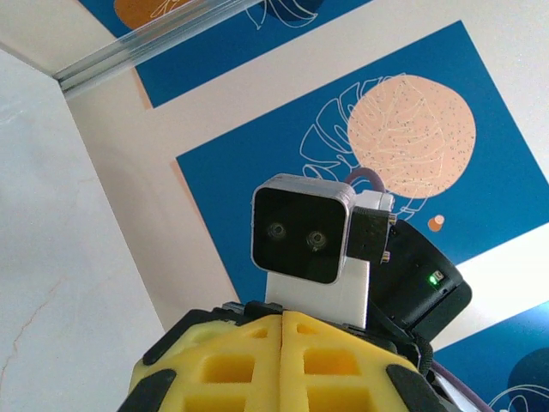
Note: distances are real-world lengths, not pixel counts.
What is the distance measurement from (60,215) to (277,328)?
0.485m

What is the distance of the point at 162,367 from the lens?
6.4 centimetres

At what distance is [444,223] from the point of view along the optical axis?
63.3cm

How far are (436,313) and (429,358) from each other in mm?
30

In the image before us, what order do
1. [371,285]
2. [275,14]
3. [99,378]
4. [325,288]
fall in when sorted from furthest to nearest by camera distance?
1. [275,14]
2. [99,378]
3. [371,285]
4. [325,288]

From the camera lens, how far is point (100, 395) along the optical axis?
0.387m

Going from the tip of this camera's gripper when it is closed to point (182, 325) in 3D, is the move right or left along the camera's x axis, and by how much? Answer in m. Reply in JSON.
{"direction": "left", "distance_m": 0.040}

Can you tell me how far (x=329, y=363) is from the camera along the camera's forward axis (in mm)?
72

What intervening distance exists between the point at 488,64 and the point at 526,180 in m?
0.233

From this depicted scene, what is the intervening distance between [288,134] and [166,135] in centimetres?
24.2

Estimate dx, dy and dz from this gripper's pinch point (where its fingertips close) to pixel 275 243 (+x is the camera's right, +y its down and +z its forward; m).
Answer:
(-0.001, -0.018, 0.055)

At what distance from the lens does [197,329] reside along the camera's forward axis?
134mm

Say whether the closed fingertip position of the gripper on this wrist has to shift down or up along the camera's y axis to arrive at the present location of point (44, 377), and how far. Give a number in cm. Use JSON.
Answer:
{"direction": "down", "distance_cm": 13.7}

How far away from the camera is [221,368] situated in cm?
7.2

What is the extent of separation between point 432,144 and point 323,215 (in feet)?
1.937

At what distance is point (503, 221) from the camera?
2.057 feet

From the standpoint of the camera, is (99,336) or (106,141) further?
(106,141)

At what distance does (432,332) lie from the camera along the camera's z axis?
221mm

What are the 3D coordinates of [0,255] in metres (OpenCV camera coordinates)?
(-0.286, 0.053, 0.347)

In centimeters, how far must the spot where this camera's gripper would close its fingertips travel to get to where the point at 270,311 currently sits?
6.4

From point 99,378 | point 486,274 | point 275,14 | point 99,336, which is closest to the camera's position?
point 99,378

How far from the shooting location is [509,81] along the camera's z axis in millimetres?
640

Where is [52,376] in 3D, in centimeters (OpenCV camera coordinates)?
(-22.7, 17.6, 34.0)

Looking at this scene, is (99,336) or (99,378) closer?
(99,378)

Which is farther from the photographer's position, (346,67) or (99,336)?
(346,67)

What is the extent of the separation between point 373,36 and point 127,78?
19.69 inches

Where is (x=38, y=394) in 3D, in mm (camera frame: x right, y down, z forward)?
(-225, 181, 318)
